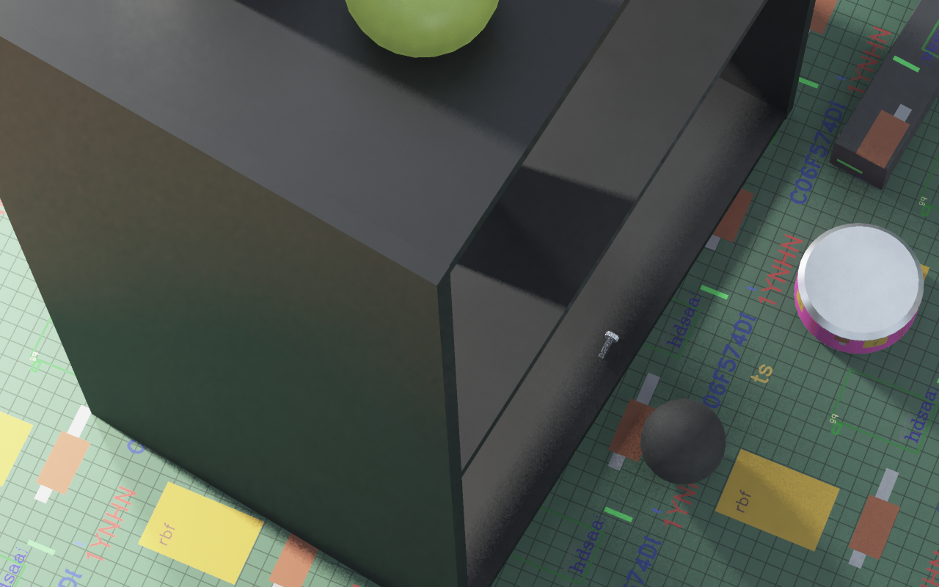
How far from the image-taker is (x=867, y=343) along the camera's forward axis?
1.991 meters

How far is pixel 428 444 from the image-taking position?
1589 millimetres

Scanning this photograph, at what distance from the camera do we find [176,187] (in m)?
1.443

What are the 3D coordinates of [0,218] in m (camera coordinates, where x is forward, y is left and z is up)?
(2.060, 0.326, 0.052)

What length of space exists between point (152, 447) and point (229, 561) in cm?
9.4

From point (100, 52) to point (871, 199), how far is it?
80.5cm

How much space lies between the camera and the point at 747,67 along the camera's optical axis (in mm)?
2039

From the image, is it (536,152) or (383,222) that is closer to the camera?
(383,222)

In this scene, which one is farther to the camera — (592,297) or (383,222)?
(592,297)

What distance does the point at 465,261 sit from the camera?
5.548 feet

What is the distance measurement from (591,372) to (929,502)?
0.793 ft

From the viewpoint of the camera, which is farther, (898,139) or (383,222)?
(898,139)

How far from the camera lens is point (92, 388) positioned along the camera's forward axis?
6.363 ft

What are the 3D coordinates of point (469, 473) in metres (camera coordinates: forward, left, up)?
(1.978, 0.000, -0.120)

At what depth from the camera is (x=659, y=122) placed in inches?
67.71

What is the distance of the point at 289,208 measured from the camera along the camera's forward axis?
1371mm

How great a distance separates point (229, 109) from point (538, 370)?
65.8cm

